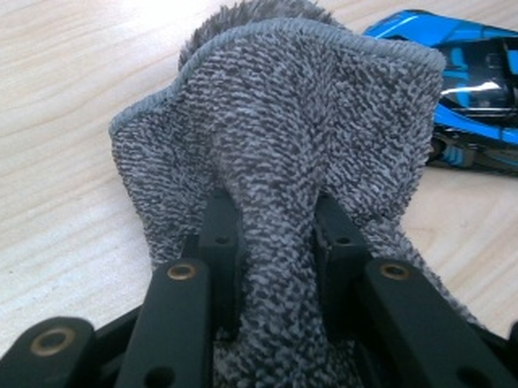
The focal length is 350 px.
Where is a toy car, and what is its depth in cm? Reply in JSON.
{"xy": [505, 133], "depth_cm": 13.4}
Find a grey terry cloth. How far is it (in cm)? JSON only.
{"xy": [290, 117], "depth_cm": 8.3}
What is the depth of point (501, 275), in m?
0.138
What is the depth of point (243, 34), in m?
0.087
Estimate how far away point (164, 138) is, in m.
0.099
